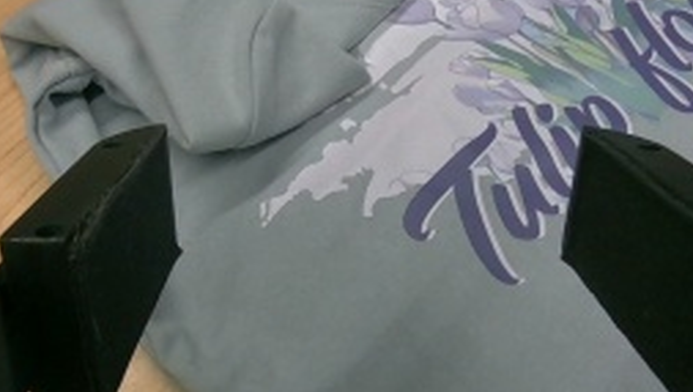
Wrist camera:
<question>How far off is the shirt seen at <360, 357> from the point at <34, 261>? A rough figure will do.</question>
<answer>0.10m.</answer>
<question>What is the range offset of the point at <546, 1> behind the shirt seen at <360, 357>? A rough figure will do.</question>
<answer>0.06m.</answer>
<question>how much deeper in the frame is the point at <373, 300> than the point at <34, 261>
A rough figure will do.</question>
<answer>0.09m.</answer>
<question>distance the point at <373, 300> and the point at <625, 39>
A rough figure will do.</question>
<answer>0.13m.</answer>
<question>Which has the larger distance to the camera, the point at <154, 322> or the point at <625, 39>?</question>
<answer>The point at <625, 39>.</answer>
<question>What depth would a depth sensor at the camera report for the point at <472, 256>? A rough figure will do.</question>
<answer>0.17m.</answer>
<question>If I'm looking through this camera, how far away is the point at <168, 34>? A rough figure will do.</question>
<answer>0.16m.</answer>
